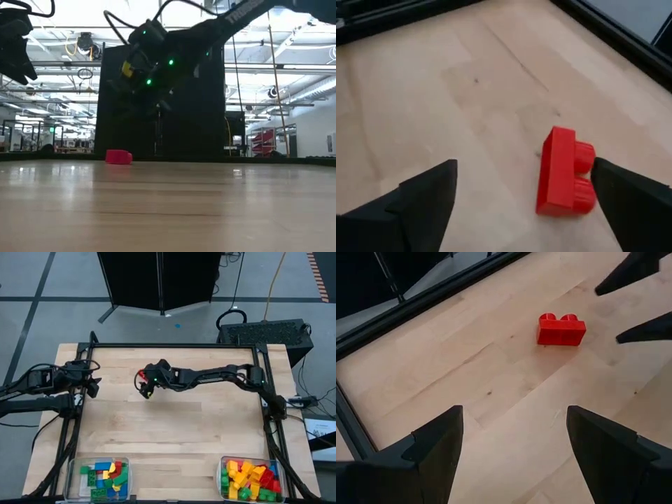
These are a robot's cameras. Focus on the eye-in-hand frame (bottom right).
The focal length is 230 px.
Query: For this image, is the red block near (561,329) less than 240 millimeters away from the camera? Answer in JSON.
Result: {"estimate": false}
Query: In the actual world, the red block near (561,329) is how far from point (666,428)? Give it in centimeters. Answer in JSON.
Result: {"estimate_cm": 18.8}
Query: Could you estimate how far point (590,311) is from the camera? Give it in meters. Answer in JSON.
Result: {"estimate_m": 0.379}
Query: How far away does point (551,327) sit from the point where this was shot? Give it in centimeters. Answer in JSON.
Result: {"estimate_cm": 31.9}
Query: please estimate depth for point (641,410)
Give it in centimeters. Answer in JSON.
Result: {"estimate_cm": 30.7}
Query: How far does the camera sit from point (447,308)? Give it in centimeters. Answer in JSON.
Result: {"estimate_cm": 36.8}
